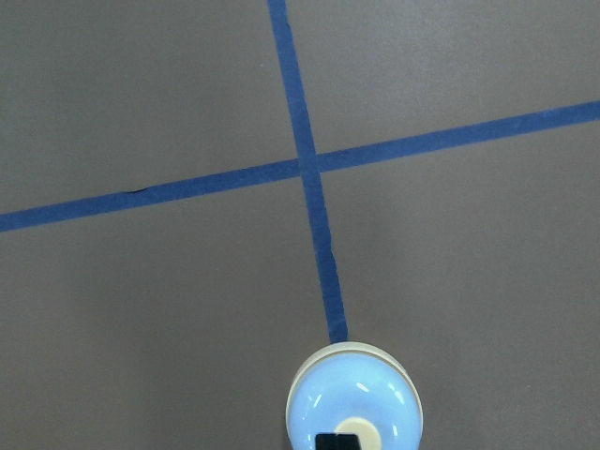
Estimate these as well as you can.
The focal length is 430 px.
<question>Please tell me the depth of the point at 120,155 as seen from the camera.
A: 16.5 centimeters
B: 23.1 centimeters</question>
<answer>B</answer>
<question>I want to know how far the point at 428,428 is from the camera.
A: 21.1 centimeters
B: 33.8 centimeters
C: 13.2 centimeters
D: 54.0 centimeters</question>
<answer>A</answer>
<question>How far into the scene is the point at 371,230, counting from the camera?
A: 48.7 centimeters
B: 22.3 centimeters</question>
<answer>B</answer>
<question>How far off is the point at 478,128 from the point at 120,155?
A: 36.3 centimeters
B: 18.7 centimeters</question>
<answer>B</answer>
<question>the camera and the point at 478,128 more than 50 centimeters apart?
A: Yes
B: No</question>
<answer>B</answer>
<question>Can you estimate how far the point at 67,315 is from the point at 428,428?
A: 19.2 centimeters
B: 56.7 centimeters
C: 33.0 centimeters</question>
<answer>A</answer>
